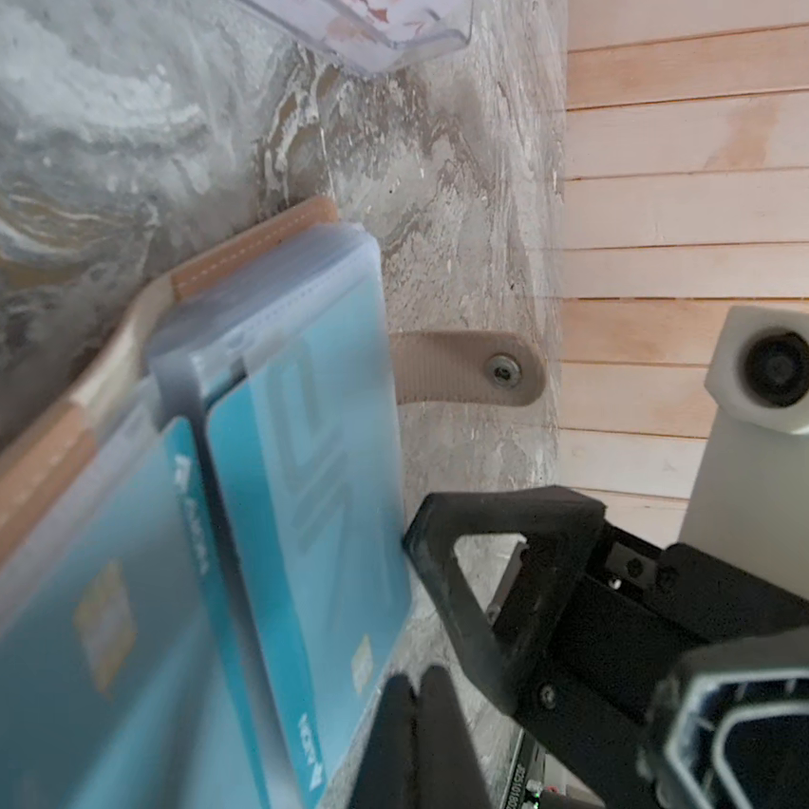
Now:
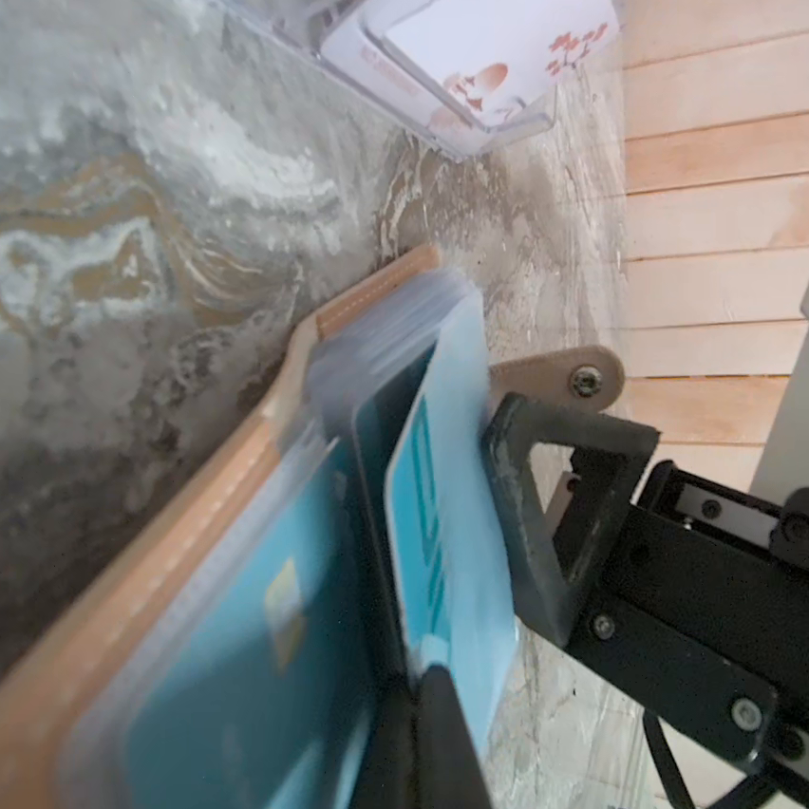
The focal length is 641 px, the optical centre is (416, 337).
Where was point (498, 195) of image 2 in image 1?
[416, 115]
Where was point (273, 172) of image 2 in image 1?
[112, 96]
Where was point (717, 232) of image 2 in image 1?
[655, 153]
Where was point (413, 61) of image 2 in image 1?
out of view
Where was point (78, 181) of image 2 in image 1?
out of view
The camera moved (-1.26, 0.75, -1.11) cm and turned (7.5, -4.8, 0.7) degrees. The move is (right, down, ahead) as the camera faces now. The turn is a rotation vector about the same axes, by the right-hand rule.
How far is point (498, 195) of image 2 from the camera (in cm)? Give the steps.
Same point in image 1: (416, 115)
Lens distortion: small, but non-square pixels can throw off triangulation
Estimated depth ≈ 24.5 cm
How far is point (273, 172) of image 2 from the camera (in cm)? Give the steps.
Same point in image 1: (112, 96)
Lens distortion: small, but non-square pixels can throw off triangulation
Estimated depth ≈ 11.9 cm
